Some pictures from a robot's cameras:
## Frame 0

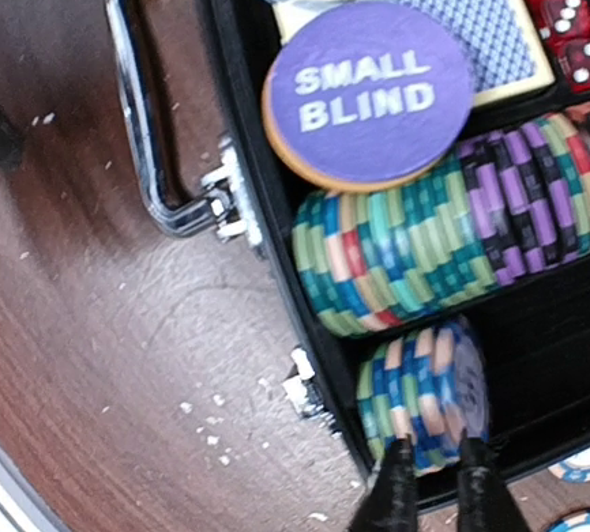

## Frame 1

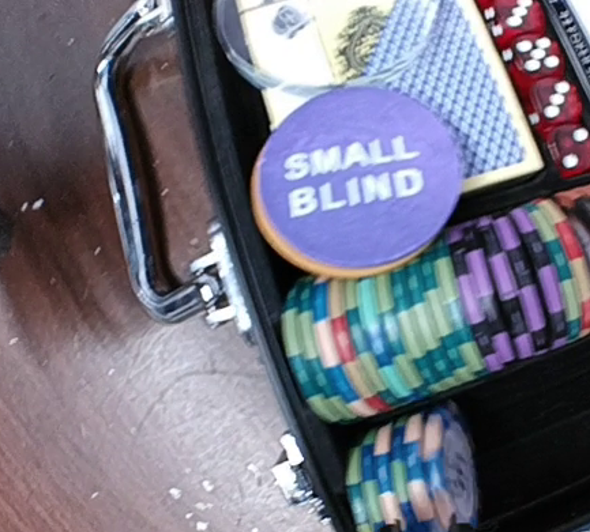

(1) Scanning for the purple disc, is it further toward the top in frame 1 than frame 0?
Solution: no
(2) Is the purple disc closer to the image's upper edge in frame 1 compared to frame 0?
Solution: no
